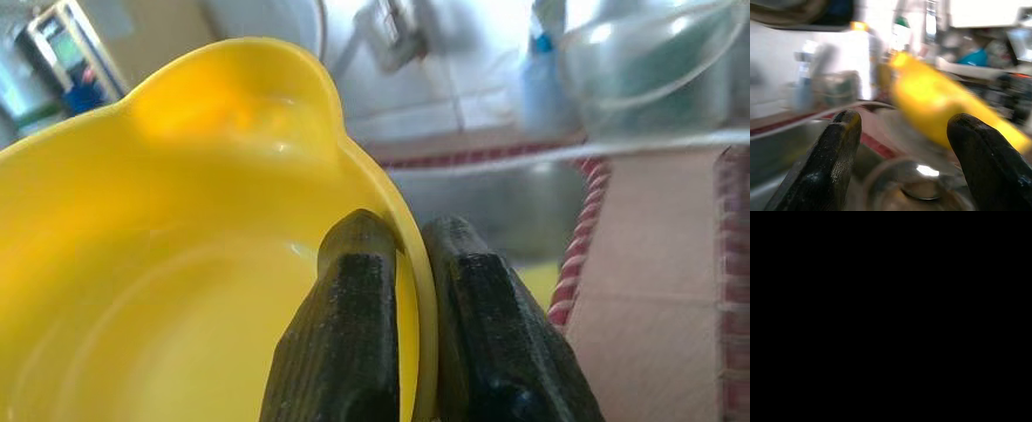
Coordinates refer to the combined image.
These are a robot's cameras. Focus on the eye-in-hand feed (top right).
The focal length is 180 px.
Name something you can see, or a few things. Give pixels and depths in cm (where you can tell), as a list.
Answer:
- blurred yellow bowl (935, 101)
- steel bowl (917, 189): 24.8 cm

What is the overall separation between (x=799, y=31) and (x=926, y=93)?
1.479 feet

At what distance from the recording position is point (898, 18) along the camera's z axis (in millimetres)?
615

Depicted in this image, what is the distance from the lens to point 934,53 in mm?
774

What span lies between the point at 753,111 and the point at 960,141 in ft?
1.706

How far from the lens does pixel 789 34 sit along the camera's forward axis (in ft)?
1.478

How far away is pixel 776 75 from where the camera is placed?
453 millimetres

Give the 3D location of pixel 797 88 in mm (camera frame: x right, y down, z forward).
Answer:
(-234, -39, 438)

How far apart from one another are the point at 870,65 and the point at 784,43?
8.93 inches

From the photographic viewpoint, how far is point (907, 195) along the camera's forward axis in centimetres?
23.9

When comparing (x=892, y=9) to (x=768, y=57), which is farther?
(x=892, y=9)

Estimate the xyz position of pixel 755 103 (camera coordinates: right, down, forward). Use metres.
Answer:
(-0.342, -0.001, 0.441)

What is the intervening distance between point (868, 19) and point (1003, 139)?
61.0 cm

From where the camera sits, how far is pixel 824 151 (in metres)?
0.062

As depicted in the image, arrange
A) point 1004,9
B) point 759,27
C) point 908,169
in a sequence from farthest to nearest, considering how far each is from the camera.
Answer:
point 1004,9 > point 759,27 > point 908,169

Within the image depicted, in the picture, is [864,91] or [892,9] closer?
[864,91]

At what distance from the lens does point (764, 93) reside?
44.8 centimetres

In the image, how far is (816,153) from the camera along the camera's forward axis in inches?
2.42
